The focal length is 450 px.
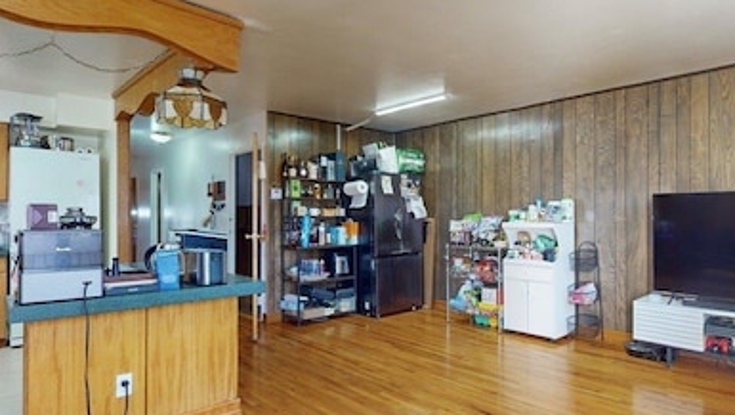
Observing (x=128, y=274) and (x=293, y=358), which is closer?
(x=128, y=274)

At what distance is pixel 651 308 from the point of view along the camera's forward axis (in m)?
3.46

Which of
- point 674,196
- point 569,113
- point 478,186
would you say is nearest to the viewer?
point 674,196

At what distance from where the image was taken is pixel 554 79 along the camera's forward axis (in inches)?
158

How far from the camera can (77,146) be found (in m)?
5.74

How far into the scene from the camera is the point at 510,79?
4.08 m

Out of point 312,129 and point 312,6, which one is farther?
point 312,129

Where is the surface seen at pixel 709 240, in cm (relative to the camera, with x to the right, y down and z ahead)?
(287, 27, 332)

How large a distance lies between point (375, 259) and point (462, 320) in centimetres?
134

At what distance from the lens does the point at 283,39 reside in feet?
11.3

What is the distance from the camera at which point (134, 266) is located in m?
3.51

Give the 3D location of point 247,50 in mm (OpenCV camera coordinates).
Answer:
(-878, -1210, 3718)

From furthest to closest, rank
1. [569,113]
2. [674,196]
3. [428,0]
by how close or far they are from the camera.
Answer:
[569,113], [674,196], [428,0]

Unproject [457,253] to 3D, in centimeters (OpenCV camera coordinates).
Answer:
(125, 62, 588)

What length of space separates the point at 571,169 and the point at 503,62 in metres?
1.68

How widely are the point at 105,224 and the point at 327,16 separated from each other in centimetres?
412

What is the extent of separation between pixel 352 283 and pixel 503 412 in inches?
137

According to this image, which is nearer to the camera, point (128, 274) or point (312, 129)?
point (128, 274)

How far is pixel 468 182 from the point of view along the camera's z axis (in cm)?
584

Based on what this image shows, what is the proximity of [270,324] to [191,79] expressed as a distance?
3354mm

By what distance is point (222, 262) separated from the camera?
3.18 meters

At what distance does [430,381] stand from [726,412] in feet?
6.66

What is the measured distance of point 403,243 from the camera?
6.02 metres
